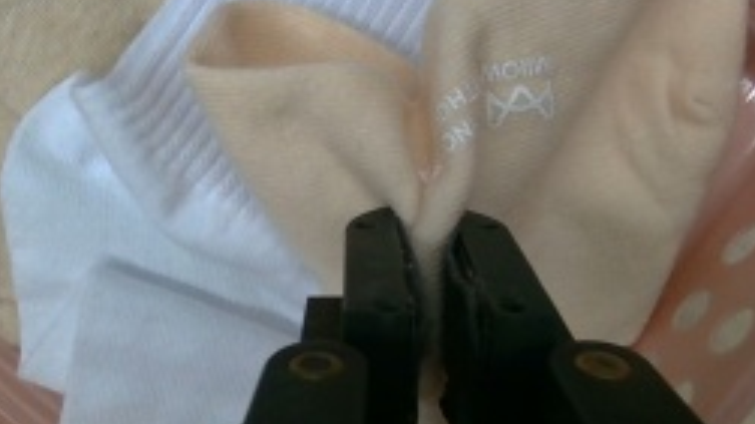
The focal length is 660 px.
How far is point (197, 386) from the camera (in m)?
0.136
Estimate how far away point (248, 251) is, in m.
0.130
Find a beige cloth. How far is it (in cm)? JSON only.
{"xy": [551, 124], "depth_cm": 9.3}
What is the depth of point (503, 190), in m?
0.097
